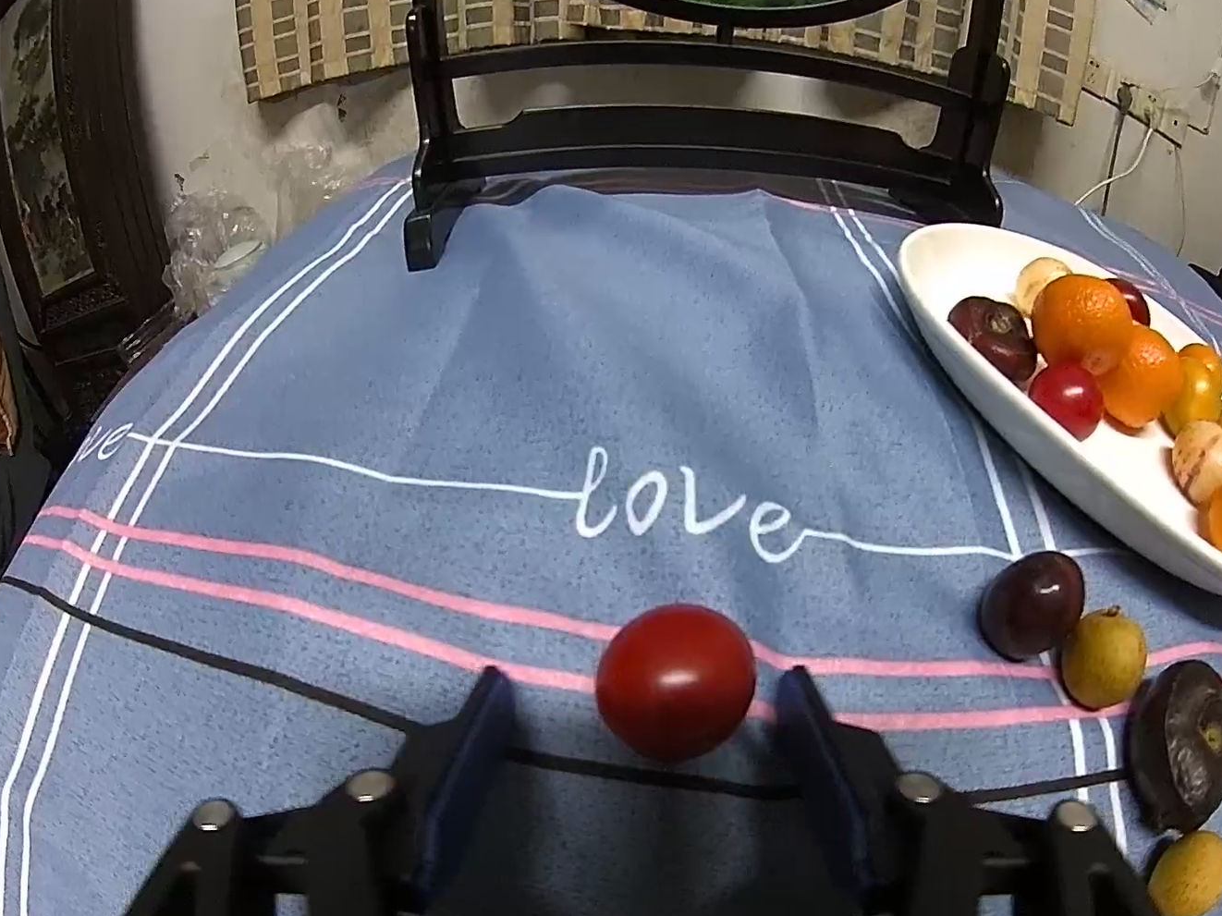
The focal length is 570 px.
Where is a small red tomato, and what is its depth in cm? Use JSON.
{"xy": [676, 681], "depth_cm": 10.0}
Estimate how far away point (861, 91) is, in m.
0.695
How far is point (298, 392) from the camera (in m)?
0.183
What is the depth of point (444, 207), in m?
0.271
